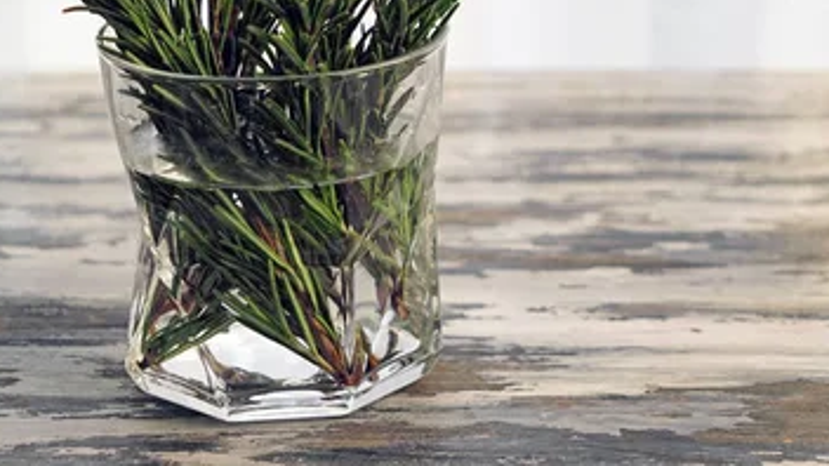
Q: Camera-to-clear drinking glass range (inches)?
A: Looking through the camera, the clear drinking glass is about 25.1 inches away.
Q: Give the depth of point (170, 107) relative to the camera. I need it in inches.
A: From the look of it, point (170, 107) is 25.0 inches from the camera.
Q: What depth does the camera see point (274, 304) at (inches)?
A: From the lens, point (274, 304) is about 25.3 inches away.
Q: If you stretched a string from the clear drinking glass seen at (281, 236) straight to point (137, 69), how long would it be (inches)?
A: From the clear drinking glass seen at (281, 236) to point (137, 69) it is 2.2 inches.
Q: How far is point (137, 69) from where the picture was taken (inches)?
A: From the lens, point (137, 69) is about 24.9 inches away.
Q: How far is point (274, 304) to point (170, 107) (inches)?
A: Measured in 3D, the distance from point (274, 304) to point (170, 107) is 2.2 inches.
